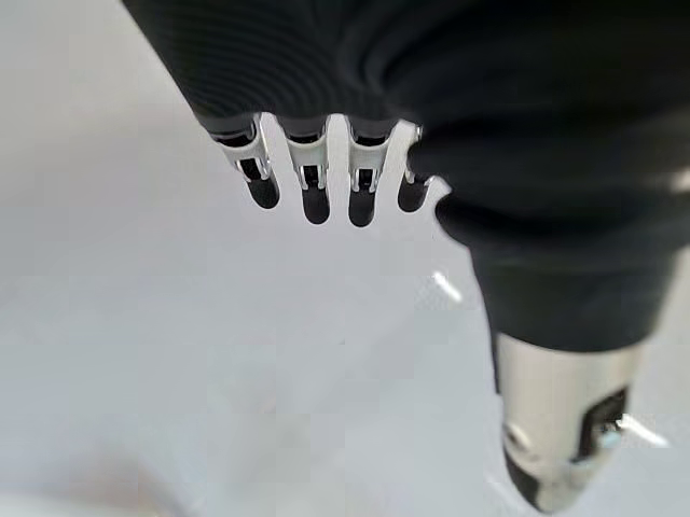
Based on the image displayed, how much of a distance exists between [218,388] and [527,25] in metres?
0.60

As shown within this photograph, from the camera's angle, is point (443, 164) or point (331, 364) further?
point (331, 364)

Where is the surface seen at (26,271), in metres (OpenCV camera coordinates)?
(-0.653, -0.012, 0.675)

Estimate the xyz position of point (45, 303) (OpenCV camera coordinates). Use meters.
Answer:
(-0.578, 0.048, 0.637)

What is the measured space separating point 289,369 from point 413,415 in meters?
0.21

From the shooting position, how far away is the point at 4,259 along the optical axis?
0.69m

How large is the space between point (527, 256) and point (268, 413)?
0.53 m

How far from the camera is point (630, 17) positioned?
59 mm

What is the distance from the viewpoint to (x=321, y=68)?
2.80 inches

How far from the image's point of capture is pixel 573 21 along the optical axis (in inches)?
2.44

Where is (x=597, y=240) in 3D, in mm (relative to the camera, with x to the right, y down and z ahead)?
(47, -7, 65)

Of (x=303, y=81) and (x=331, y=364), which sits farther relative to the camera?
(x=331, y=364)

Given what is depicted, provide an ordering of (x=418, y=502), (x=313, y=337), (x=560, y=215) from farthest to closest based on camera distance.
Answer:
(x=313, y=337), (x=418, y=502), (x=560, y=215)

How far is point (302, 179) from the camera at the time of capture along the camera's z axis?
19.9 centimetres

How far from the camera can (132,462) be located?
19.13 inches

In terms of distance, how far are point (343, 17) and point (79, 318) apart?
761mm

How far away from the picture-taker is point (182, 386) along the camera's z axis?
551mm

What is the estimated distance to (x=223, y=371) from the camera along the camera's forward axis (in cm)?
56.7

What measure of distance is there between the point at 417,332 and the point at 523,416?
46.1 cm

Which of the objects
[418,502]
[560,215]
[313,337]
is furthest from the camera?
[313,337]

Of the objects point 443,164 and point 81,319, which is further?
point 81,319

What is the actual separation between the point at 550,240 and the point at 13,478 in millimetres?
719

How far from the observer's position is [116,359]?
0.58 meters
